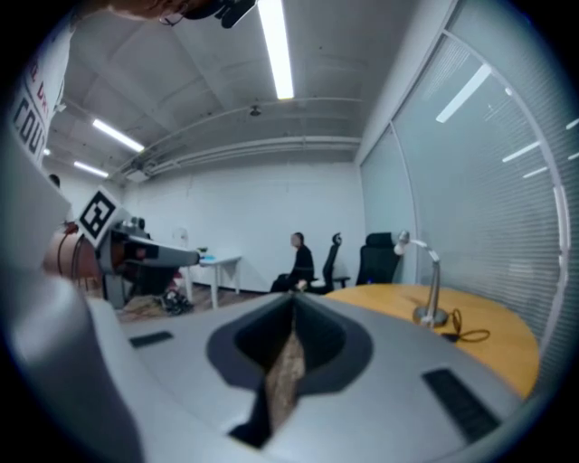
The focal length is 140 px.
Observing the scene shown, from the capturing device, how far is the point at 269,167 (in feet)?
8.613

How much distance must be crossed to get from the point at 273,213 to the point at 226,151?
4.915 feet

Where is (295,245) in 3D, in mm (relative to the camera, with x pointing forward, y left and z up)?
(1925, -31, -266)

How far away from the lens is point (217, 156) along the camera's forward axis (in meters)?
2.303

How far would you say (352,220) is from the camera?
2340 millimetres

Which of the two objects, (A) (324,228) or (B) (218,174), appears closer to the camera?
(A) (324,228)

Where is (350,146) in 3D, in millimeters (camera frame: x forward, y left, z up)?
(2114, -1020, 1443)

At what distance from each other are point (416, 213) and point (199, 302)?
310.9 cm

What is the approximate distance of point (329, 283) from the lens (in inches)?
67.33

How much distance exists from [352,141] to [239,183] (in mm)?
2301

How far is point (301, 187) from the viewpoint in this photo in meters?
2.516

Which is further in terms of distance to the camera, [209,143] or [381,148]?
[209,143]

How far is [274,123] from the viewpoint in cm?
248.2

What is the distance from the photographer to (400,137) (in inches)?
41.16

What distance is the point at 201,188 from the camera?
271.4 cm

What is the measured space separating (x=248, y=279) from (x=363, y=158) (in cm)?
300.7

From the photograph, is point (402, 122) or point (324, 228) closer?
point (402, 122)
